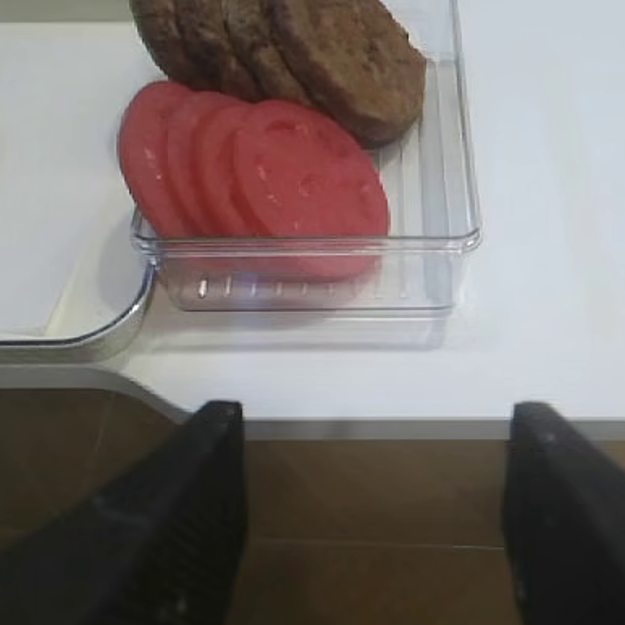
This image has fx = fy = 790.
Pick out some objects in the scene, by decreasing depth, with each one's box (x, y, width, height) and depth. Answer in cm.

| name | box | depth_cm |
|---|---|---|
| red tomato slice | [234, 100, 155, 179] | 33.3 |
| red tomato slice | [118, 81, 74, 156] | 31.2 |
| red tomato slice | [166, 92, 79, 144] | 31.0 |
| red tomato slice | [195, 107, 68, 130] | 30.8 |

